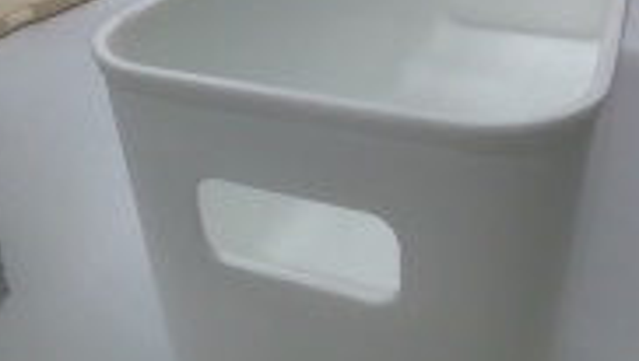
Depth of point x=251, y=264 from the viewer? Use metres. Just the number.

0.157

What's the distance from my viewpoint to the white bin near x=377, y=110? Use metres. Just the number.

0.120

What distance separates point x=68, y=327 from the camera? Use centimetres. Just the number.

22.2

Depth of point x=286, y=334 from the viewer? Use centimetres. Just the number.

16.4

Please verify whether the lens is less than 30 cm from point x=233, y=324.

yes

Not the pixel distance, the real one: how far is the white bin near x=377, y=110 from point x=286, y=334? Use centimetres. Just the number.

6.4

